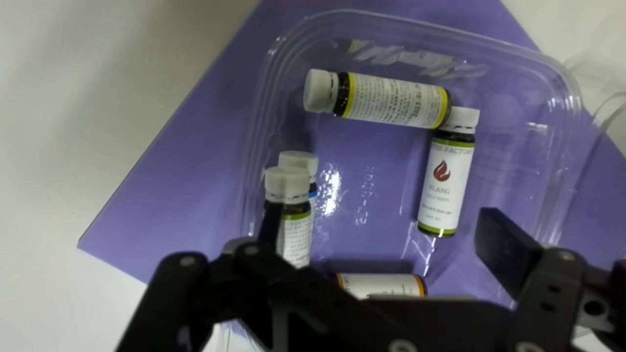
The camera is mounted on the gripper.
measured depth of the yellow-banded bottle located at column 395, row 100 (inches): 8
the blue-banded bottle located at column 299, row 160 distance from lens (inches): 8
Euclidean distance the surface at column 205, row 124 to the yellow-banded bottle located at column 395, row 100 (inches): 4
real distance the green-banded bottle located at column 298, row 236 to the orange-banded bottle located at column 384, row 285 (inches): 3
